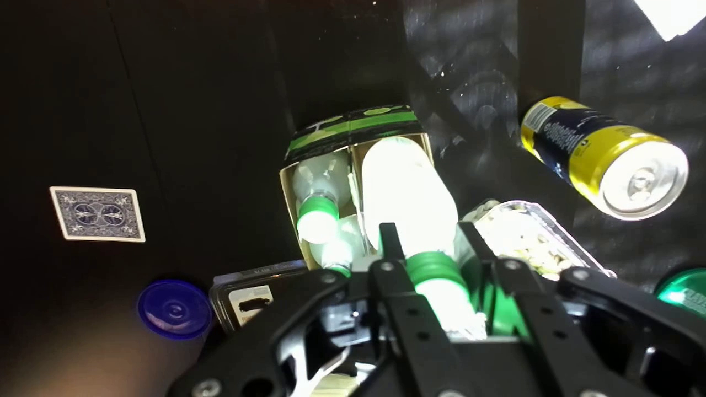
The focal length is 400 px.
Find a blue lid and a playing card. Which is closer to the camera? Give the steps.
Blue lid: pixel (172, 302), depth ~ 48.3 cm
Playing card: pixel (96, 211), depth ~ 43.6 cm
Depths: 43.6 < 48.3
Closer: playing card
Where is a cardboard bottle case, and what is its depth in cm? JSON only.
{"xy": [349, 131], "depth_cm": 32.3}
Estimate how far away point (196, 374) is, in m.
0.083
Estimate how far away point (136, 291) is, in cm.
48.1
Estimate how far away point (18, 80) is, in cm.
37.9
